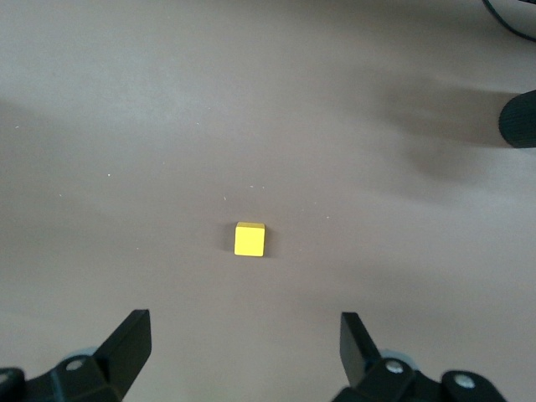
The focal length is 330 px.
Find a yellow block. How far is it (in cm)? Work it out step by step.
Location: (249, 239)
Edge pixels: (248, 255), (250, 222)
Span in the image = sqrt((250 - 248)^2 + (255 - 222)^2) = 33 px
Actual span: about 5.7 cm
Distance from the camera = focal length * actual span / span in the image = 330 * 5.7 / 33 = 57.0 cm
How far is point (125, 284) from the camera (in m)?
0.625
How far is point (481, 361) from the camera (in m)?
0.627
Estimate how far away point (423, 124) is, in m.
0.577
